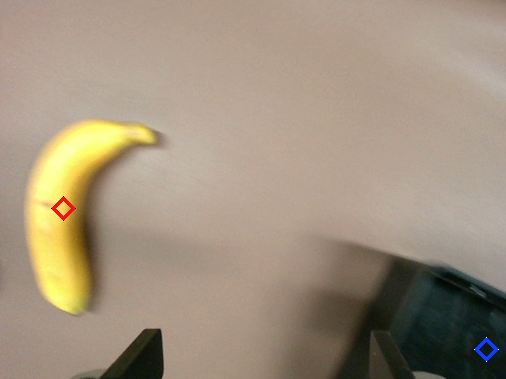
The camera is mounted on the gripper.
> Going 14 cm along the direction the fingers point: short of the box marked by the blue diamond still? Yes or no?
yes
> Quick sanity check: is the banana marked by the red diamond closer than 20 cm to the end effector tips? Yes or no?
no
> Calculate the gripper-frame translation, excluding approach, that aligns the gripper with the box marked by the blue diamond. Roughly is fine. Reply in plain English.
The in-plane displacement between the gripper axis and the box marked by the blue diamond amounts to 21 cm right and 9 cm down.
